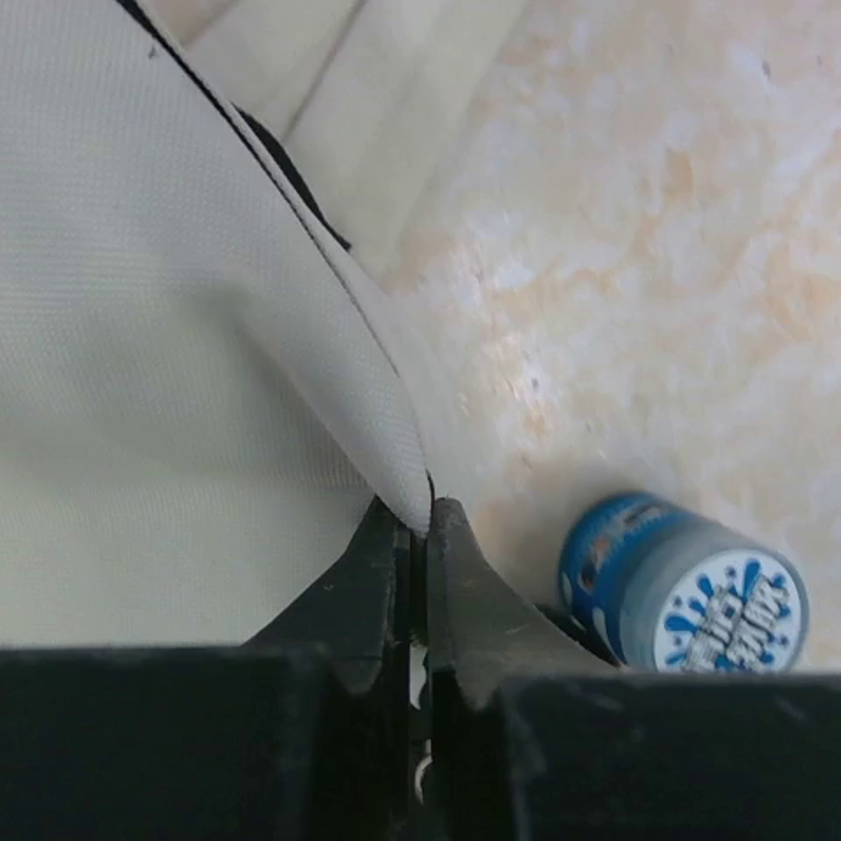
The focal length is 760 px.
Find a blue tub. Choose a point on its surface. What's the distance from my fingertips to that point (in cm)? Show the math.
Where the fingertips would meet: at (418, 519), depth ~ 14.9 cm
Blue tub: at (684, 587), depth ~ 24.9 cm
Forward = object depth - fingertip depth = 24.9 - 14.9 = 10.0 cm
Right of the fingertips ~ 8.8 cm
Down from the fingertips ~ 3.6 cm
Distance = sqrt(forward**2 + right**2 + down**2) = sqrt(10.0**2 + 8.8**2 + 3.6**2) = 13.8 cm
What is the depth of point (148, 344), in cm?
19.3
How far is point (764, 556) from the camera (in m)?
0.255
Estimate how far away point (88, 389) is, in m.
0.201
